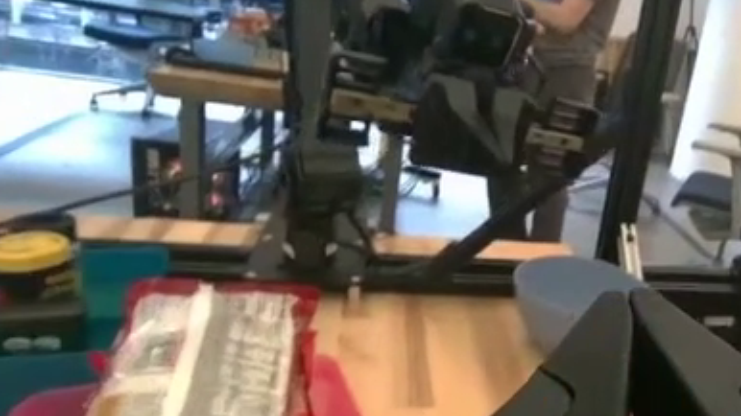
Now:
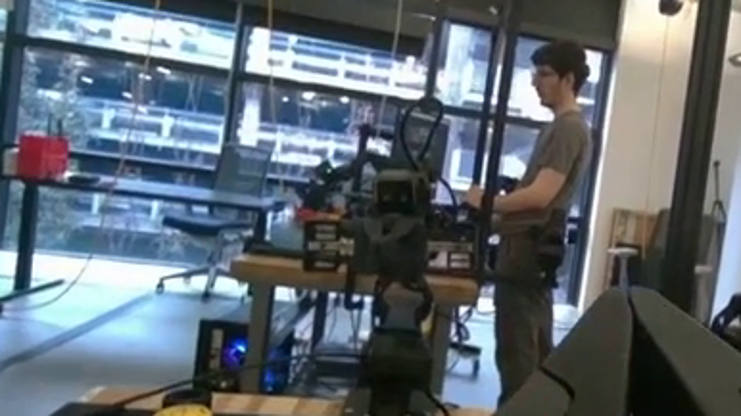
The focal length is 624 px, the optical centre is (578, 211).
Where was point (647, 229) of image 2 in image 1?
[615, 53]
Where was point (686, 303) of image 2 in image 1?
[648, 125]
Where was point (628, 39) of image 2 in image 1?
out of view
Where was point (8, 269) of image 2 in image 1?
out of view
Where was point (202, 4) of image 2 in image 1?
out of view
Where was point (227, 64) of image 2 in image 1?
out of view
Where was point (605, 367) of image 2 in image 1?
on the gripper
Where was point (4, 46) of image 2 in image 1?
out of view
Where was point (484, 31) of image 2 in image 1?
out of view
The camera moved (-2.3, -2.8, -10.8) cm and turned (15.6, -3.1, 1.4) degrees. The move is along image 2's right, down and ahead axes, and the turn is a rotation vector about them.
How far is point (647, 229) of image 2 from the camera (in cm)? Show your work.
Same point in image 1: (615, 53)
Lens distortion: small
Without the rotation = (615, 53) rotated by (-15.6, 3.1, -1.4) degrees = (646, 225)
Disparity in y = 225 − 229 = -4 px, too small to triangulate
Depth by eye ≈ 478.0 cm
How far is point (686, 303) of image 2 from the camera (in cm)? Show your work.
Same point in image 1: (648, 125)
Lens distortion: small
Without the rotation = (648, 125) rotated by (-15.6, 3.1, -1.4) degrees = (683, 294)
Disparity in y = 294 − 303 = -9 px, too small to triangulate
Depth by eye ≈ 84.6 cm
